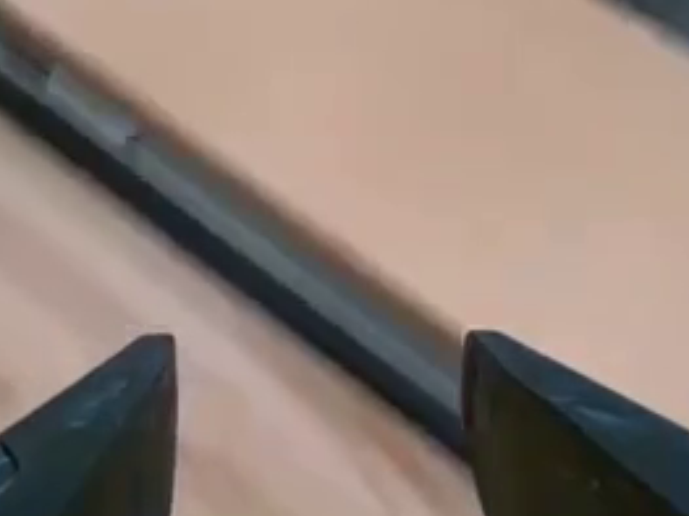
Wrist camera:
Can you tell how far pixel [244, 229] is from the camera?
about 22.2 inches
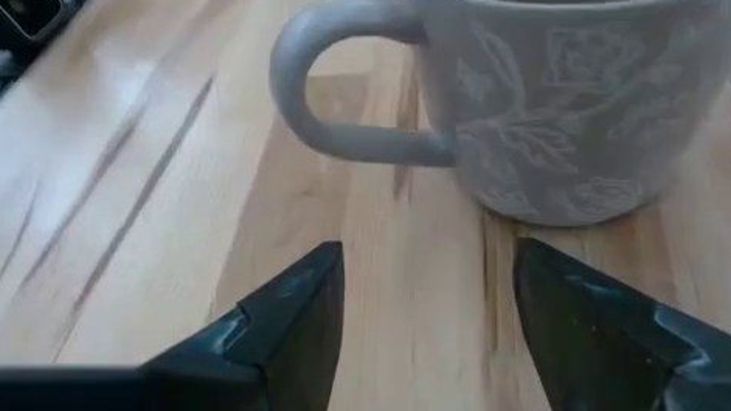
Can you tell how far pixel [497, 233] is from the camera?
about 7.1 inches
